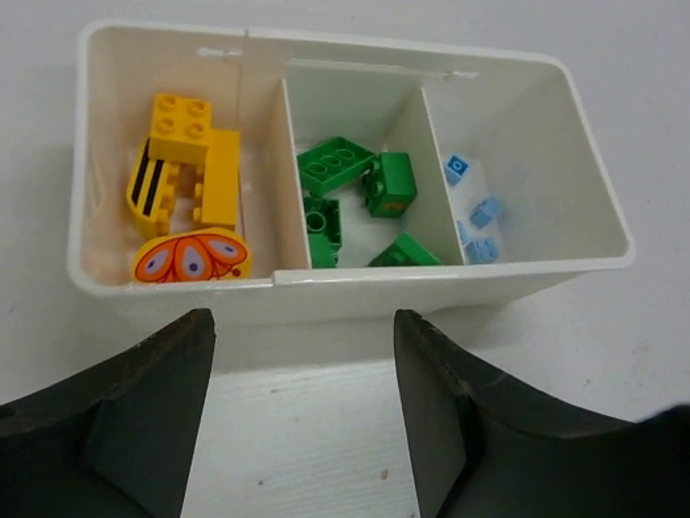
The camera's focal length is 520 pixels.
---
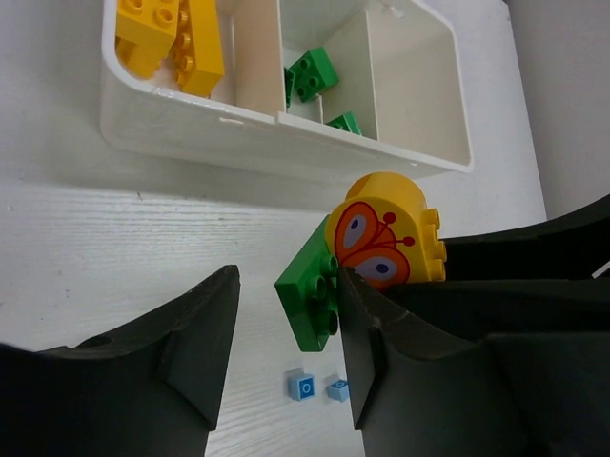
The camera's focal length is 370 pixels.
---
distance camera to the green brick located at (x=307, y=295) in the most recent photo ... 13.3 cm
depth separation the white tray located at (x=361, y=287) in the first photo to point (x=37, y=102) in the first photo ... 7.8 cm
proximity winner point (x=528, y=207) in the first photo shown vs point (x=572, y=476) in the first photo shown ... point (x=572, y=476) in the first photo shown
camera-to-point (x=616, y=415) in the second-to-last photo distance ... 34.8 cm
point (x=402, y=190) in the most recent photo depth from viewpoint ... 14.8 cm
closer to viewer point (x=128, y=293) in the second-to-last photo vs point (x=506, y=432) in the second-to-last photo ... point (x=506, y=432) in the second-to-last photo
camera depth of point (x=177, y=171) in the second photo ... 25.2 cm
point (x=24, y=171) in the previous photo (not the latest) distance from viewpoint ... 30.0 cm
